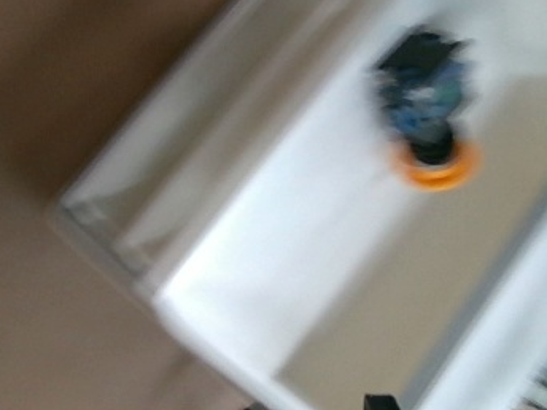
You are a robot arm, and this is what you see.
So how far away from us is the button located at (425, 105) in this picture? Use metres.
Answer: Roughly 0.373 m from the viewpoint.
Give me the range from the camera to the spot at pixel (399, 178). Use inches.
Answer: I'd say 17.2 in.
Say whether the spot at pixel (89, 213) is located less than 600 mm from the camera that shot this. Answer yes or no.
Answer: Yes.
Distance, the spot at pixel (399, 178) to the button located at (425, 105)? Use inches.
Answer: About 2.9 in apart.
